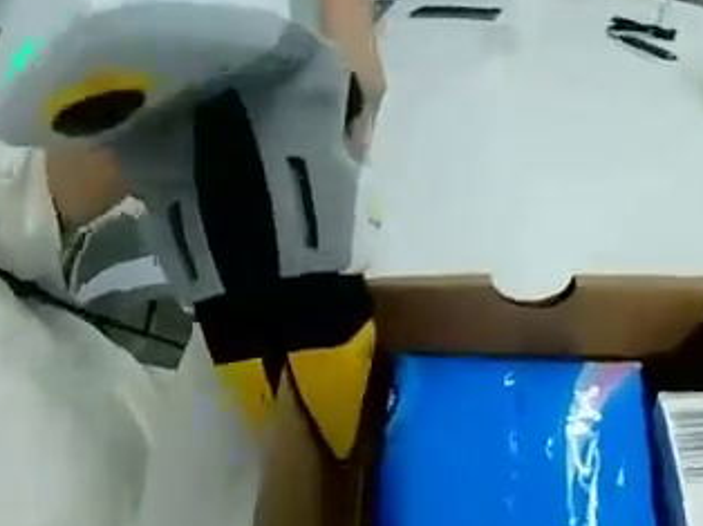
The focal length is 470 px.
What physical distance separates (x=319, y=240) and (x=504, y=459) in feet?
0.289

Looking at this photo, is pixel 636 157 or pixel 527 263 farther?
pixel 636 157

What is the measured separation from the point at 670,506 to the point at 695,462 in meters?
0.017

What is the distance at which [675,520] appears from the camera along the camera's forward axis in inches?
3.97

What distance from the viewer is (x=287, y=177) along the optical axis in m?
0.129

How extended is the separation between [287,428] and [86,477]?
201 millimetres

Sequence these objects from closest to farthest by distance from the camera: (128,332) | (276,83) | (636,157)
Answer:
(276,83)
(636,157)
(128,332)

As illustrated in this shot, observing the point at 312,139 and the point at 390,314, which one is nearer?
the point at 312,139

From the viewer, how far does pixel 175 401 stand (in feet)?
0.841

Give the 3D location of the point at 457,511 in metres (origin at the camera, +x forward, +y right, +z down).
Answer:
(0.123, 0.029, 0.074)

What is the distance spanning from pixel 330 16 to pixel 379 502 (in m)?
0.144

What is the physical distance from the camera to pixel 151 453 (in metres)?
0.235

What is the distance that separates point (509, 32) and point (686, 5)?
91.0 centimetres

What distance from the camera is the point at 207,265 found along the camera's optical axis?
0.143 m

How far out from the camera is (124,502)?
9.74 inches

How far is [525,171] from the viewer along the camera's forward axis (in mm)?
357

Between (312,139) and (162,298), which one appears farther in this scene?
(162,298)

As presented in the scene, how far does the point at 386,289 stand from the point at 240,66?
0.089 m

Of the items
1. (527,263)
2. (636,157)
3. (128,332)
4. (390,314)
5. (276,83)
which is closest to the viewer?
(276,83)

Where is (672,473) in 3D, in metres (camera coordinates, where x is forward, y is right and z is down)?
(0.110, 0.098, 0.063)

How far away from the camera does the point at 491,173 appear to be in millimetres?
359

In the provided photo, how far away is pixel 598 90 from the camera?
0.475 m

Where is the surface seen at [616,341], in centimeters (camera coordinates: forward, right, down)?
(15.0, 9.6, 2.6)
